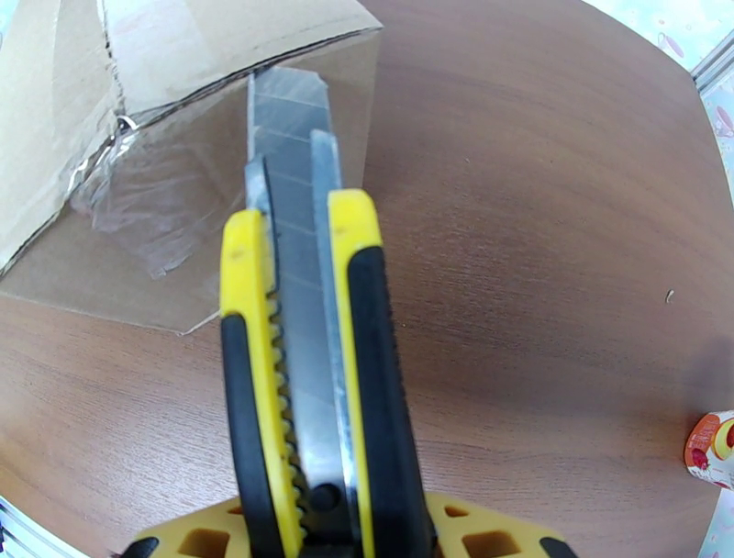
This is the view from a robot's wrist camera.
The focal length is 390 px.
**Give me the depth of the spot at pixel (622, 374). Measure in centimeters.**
Approx. 22.9 cm.

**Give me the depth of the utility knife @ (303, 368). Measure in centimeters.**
Approx. 6.4 cm.

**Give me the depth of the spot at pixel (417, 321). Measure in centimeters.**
Approx. 22.8 cm.

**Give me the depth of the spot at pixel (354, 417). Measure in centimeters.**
Approx. 5.9 cm.

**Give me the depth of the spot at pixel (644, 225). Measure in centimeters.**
Approx. 24.7 cm.

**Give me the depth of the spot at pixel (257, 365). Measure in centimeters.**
Approx. 6.1 cm.

